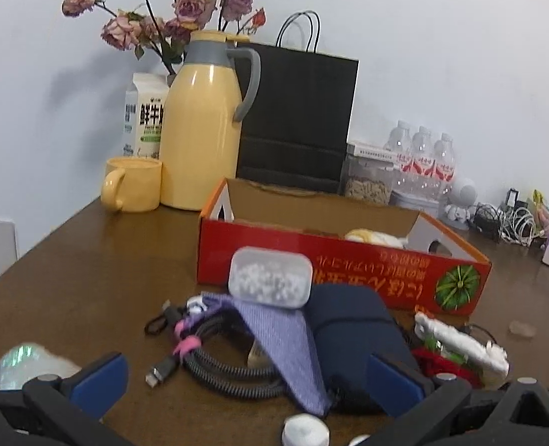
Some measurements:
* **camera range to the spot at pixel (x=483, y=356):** 22.9 cm.
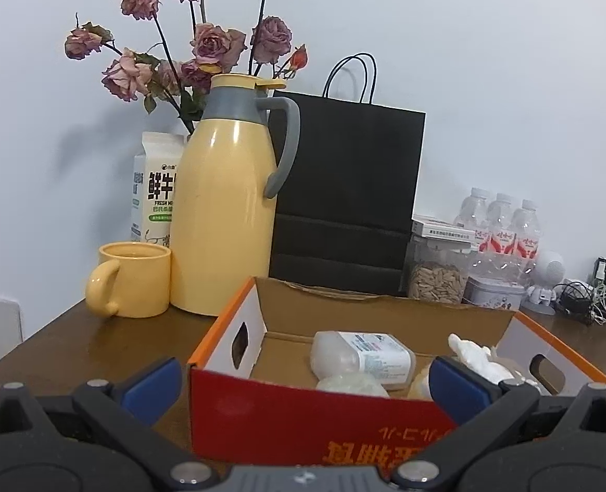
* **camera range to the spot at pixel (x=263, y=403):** 21.4 cm.
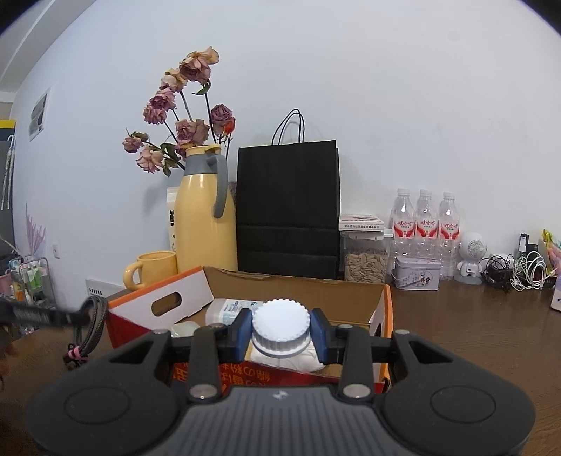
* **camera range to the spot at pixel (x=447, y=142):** 55.5 cm.
